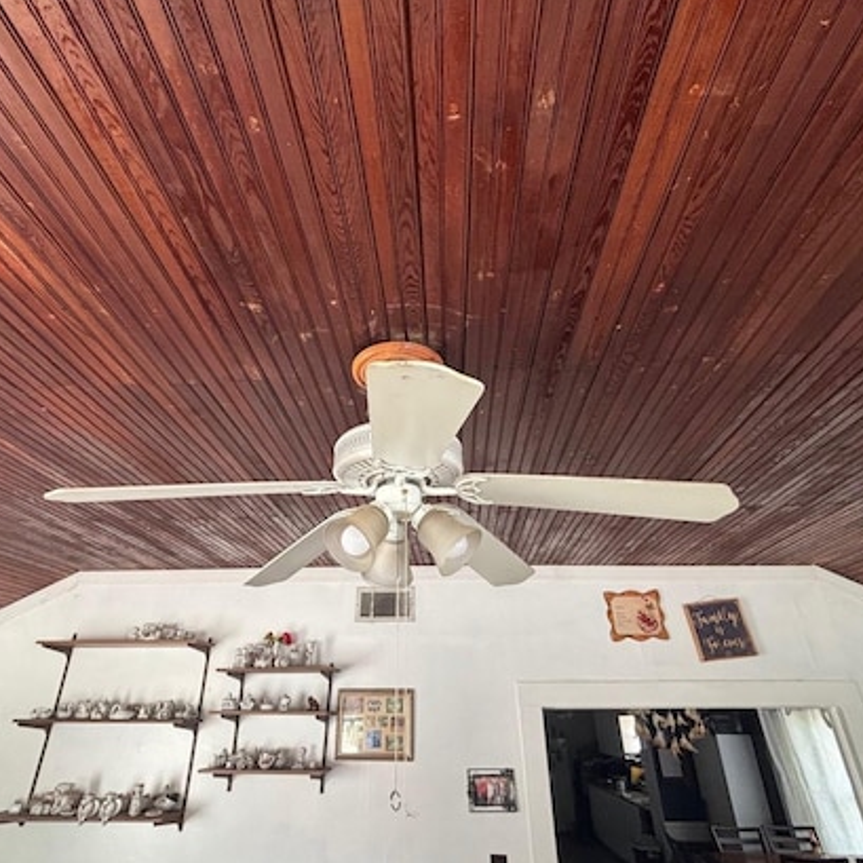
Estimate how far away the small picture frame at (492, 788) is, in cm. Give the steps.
Endpoints: (466, 790), (517, 790)
Physical size ≈ 25.8 cm
Size in the image = 517 - 466 = 51 px
Focal length ≈ 570 px
Distance from the camera = focal length · physical size / size in the image = 570 · 25.8 / 51 = 288.4 cm
